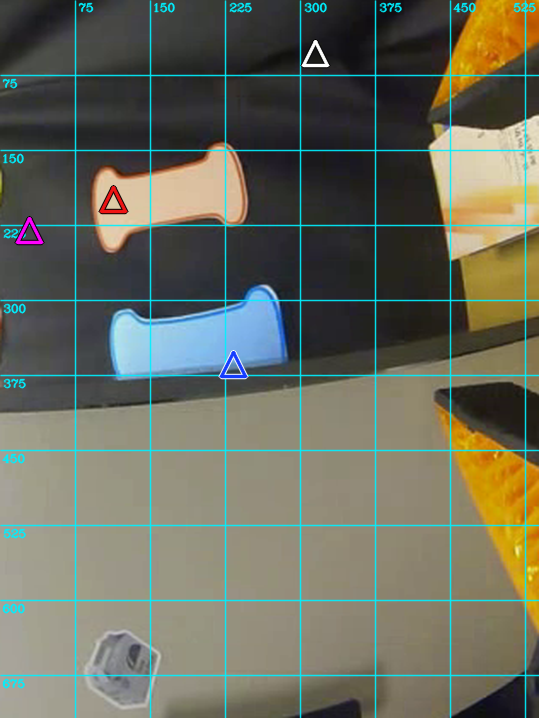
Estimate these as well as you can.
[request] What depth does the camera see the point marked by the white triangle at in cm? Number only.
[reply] 91.1
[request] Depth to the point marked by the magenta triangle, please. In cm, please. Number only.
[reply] 87.7
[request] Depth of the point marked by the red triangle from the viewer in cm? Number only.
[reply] 89.2
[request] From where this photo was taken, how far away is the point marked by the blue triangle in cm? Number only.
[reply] 78.5
